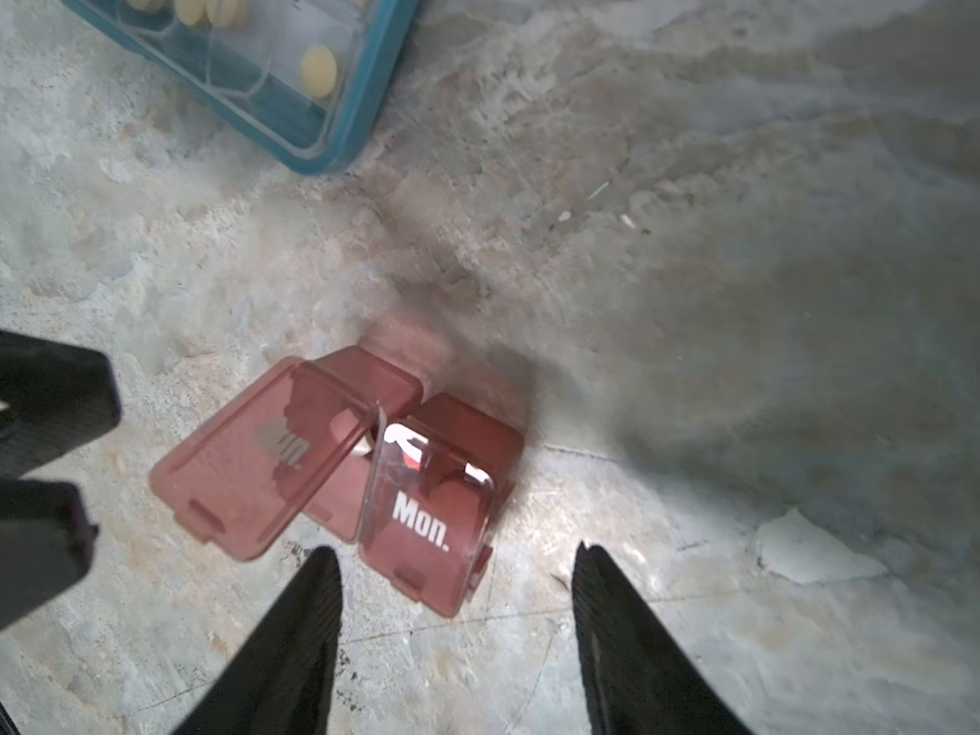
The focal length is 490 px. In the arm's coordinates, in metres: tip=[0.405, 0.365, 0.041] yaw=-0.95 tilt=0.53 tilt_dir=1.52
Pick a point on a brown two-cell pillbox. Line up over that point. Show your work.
Brown two-cell pillbox: pixel (401, 466)
Where the gripper would land: (460, 550)
Gap right in the image ≈ -0.014 m
Gap up in the image ≈ 0.013 m
Image right, in the arm's axes = (cos(yaw), sin(yaw)) = (cos(-0.95), sin(-0.95)) = (0.582, -0.813)
Image up, in the arm's axes = (-sin(yaw), cos(yaw)) = (0.813, 0.582)
Move = gap right × image right + gap up × image up = -0.014 × (0.582, -0.813) + 0.013 × (0.813, 0.582) = (0.002, 0.019) m
Target = tip + move = (0.405, 0.365) + (0.002, 0.019) = (0.407, 0.384) m
Length of the move = √(0.002² + 0.019²) = 0.019 m
Lined up to begin with (within 0.02 m)? 0.019 < 0.02, so yes
